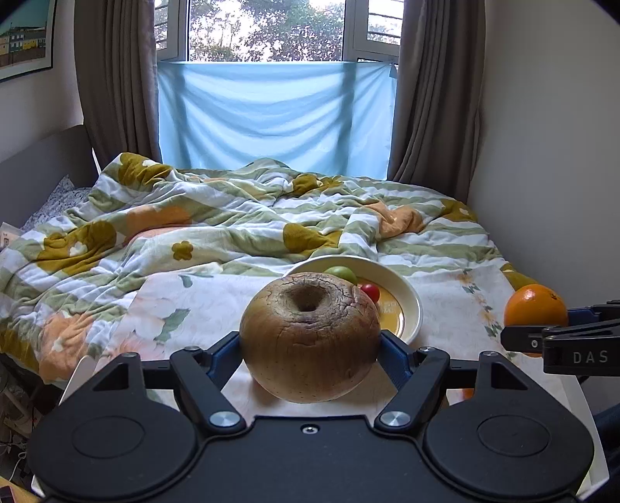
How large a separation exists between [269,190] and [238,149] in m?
0.544

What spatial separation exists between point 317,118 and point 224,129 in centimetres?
50.0

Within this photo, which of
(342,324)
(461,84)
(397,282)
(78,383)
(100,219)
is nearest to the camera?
(342,324)

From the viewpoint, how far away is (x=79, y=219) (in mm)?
800

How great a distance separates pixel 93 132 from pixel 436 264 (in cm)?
174.5

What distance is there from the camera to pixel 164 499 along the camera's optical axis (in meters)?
0.035

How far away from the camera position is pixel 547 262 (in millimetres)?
759

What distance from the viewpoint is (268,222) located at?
866 mm

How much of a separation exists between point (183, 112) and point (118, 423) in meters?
1.670

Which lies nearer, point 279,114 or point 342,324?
point 342,324

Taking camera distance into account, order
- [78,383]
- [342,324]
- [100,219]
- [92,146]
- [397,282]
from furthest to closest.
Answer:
[92,146] > [100,219] > [397,282] > [78,383] > [342,324]

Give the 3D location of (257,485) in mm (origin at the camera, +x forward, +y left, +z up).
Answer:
(42, 10, -40)

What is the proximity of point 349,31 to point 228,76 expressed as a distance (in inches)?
26.08

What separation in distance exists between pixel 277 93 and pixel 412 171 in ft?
2.659

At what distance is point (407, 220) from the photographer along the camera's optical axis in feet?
3.137

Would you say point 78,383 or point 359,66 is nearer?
point 78,383

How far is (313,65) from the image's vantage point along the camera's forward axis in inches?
46.77

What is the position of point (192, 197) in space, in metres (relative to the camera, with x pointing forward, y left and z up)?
(0.884, 0.391, 0.242)

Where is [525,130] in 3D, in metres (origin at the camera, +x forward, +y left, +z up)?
(0.792, -0.836, 0.544)

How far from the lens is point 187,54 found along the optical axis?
111.0 centimetres

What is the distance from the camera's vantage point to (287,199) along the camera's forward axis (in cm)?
111.3

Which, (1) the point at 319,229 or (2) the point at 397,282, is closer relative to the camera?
(2) the point at 397,282

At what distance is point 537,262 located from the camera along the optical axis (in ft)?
2.661
